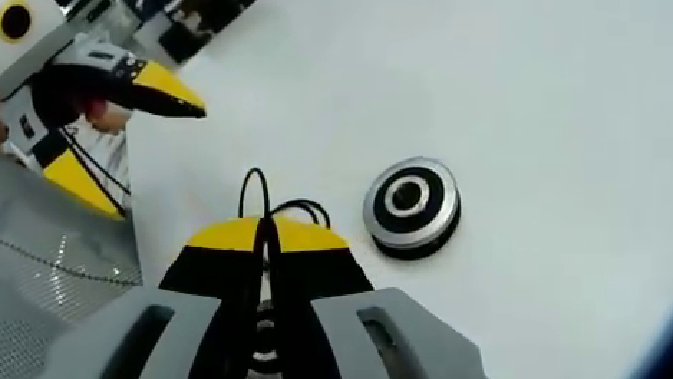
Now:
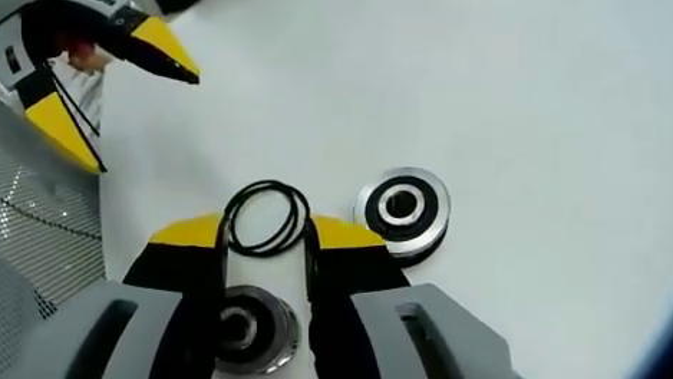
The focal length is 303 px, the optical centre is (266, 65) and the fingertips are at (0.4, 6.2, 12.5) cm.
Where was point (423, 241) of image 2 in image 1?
[431, 229]
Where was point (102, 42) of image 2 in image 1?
[112, 97]
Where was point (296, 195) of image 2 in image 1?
[313, 205]
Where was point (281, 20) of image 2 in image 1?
[279, 45]
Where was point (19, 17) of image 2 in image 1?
[28, 88]
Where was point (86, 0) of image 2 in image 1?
[88, 60]
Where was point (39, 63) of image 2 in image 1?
[53, 127]
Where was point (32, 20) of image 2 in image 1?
[41, 89]
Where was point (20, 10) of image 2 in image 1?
[28, 81]
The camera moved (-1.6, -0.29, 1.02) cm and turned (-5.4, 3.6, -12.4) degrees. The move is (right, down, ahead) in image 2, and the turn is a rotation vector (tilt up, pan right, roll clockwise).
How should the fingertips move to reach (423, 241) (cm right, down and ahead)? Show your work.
In image 1: (431, 229)
Lens distortion: too large to triangulate
Depth ≈ 9.2 cm
Right of the camera ≈ 6.1 cm
Down from the camera ≈ 6.9 cm
Offset = (right, down, depth) − fingertips = (6.1, 6.9, 9.2) − (0.4, 6.2, 12.5) = (5.7, 0.7, -3.3) cm
Between the fingers? no
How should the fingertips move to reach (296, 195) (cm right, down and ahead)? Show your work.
In image 1: (313, 205)
Lens distortion: small
Corrected for the turn = (313, 205) rotated by (5.4, -3.6, 12.4) degrees = (266, 176)
Parallax in x = 266 − 296 = -30 px
Pixels from centre = 266 − 266 = 0 px
Depth = (focal length × move right − pixels from centre × move ahead) ÷ parallax = (303 × (-1.6) − 0 × 1.02) ÷ (-30) = (-484.8 − 0) ÷ (-30) = -484.8 ÷ (-30) = 16.2 cm
Right of the camera ≈ 1.7 cm
Down from the camera ≈ 7.5 cm
Offset = (right, down, depth) − fingertips = (1.7, 7.5, 16.2) − (0.4, 6.2, 12.5) = (1.3, 1.3, 3.7) cm
Between the fingers? no
